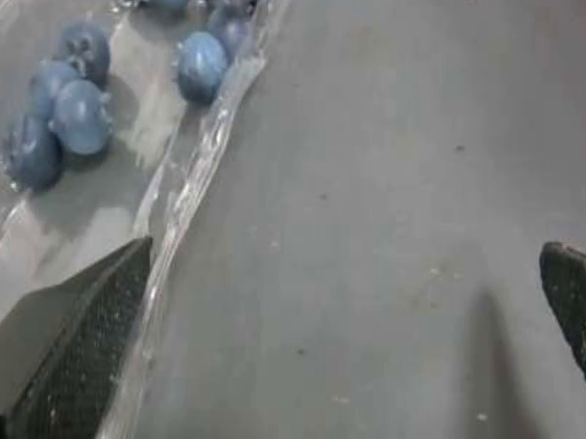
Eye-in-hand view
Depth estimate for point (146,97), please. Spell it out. Eighteen centimetres.
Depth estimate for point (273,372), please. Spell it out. Thirteen centimetres.
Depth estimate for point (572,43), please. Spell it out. Nineteen centimetres.
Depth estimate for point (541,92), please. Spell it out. Eighteen centimetres.
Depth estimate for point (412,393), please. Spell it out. Twelve centimetres.
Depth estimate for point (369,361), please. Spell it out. Thirteen centimetres.
